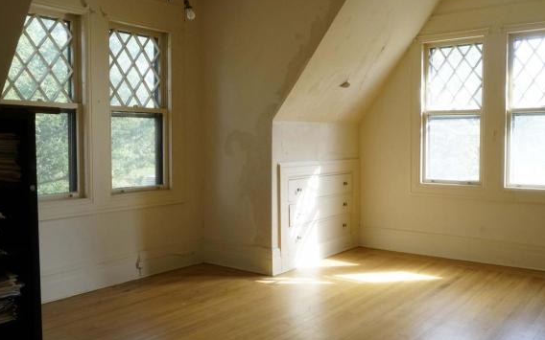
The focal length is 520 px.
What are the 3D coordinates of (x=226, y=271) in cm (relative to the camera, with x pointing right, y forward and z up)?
(-40, 470, -91)

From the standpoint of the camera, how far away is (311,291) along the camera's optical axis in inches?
160

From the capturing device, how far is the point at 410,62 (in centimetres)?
515

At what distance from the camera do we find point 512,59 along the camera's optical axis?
458 centimetres

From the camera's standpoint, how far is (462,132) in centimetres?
493

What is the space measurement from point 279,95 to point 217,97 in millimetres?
731

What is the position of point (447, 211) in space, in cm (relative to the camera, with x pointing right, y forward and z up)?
(172, 500, -40)

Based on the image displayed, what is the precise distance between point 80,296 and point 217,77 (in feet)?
7.23

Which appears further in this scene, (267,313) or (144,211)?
(144,211)

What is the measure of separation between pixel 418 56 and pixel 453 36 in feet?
1.27

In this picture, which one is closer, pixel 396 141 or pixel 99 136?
pixel 99 136

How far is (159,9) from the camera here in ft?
15.0

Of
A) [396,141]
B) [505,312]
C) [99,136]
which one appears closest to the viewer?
[505,312]

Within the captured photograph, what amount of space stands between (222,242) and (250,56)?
1731 mm

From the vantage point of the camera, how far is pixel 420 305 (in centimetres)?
366

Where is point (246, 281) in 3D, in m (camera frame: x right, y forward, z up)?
(-0.22, 4.38, -0.93)

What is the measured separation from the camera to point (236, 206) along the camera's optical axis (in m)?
4.79

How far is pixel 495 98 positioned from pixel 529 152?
0.58 meters

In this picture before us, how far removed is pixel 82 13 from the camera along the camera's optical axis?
158 inches

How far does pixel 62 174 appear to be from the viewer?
4061mm

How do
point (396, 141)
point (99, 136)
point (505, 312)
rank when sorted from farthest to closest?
1. point (396, 141)
2. point (99, 136)
3. point (505, 312)

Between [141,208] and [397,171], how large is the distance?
2.54 metres
